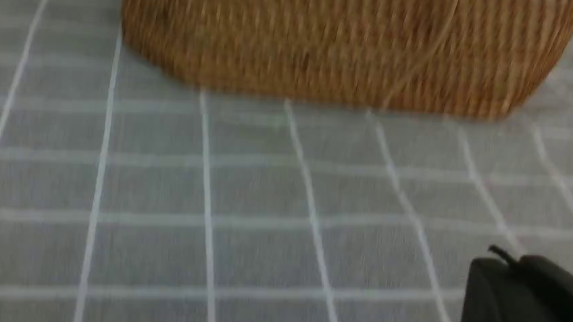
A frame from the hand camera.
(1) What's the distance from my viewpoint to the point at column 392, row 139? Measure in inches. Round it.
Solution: Roughly 13 in.
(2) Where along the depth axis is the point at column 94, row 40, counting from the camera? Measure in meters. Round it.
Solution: Roughly 0.35 m.
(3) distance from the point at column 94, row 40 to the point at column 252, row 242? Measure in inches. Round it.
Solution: Roughly 7 in.
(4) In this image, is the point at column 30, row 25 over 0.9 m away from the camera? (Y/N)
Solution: N.
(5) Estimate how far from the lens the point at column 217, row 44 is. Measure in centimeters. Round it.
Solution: Roughly 32 cm.
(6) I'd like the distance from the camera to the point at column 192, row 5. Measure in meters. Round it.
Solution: Roughly 0.31 m.
